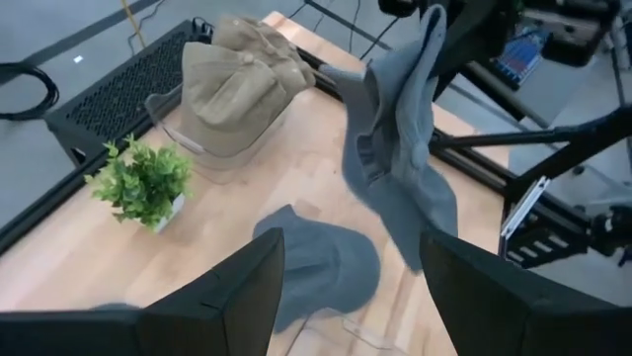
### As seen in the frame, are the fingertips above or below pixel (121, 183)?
below

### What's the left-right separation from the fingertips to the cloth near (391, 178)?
right: 4.5cm

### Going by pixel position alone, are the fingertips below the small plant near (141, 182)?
yes

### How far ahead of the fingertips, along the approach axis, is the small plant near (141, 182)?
approx. 27.0cm

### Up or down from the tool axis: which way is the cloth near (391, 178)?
down

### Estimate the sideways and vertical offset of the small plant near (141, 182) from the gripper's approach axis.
left: 22.9cm and down: 7.9cm

